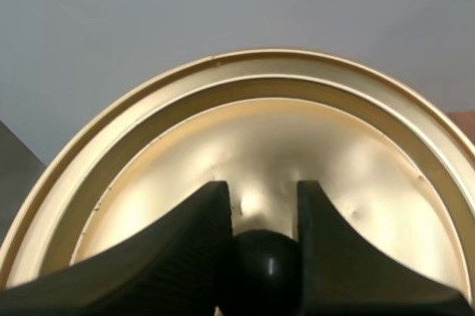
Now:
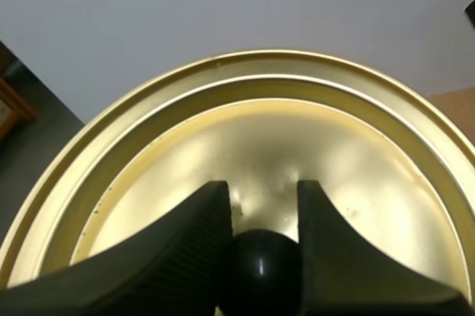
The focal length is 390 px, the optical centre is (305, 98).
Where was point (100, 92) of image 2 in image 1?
[20, 88]
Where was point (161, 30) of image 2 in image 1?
[96, 32]
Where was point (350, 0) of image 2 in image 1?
[296, 24]
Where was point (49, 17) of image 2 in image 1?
out of view
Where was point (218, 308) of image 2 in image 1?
on the gripper
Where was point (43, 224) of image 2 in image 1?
moved
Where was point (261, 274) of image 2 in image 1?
moved
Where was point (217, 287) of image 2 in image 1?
on the gripper
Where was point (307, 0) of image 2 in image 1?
[253, 20]
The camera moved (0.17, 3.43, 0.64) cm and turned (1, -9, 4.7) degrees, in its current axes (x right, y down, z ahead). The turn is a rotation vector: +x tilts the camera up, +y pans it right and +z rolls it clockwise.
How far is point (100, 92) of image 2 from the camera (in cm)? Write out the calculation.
In image 1: (20, 88)
Lens distortion: too large to triangulate
Depth by eye ~ 56.7 cm
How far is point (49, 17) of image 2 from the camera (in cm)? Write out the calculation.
In image 1: out of view, so can't triangulate
Depth by eye ~ 47.7 cm
